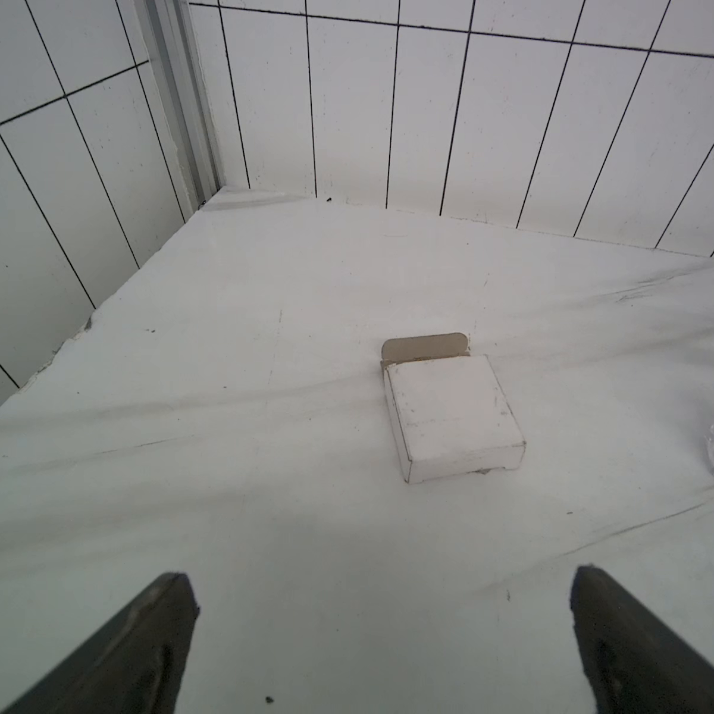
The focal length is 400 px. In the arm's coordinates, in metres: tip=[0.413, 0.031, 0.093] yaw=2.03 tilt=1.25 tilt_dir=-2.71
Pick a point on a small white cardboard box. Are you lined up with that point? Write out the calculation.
Small white cardboard box: pixel (455, 427)
Going straight down, the gripper lands at: (353, 659)
Error right in the picture ≈ 0.048 m
Error up in the picture ≈ 0.087 m
Picture right, in the arm's axes = (cos(yaw), sin(yaw)) = (cos(2.03), sin(2.03)) = (-0.443, 0.896)
Picture up, in the arm's axes = (-sin(yaw), cos(yaw)) = (-0.896, -0.443)
Move = error right · picture right + error up · picture up = 0.048 · (-0.443, 0.896) + 0.087 · (-0.896, -0.443) = (-0.099, 0.004) m
Goal = tip + move = (0.413, 0.031) + (-0.099, 0.004) = (0.314, 0.035) m
Distance to move = √((-0.099)² + 0.004²) = 0.099 m
Lined up (within 0.02 m)? 0.099 ≥ 0.02, so no
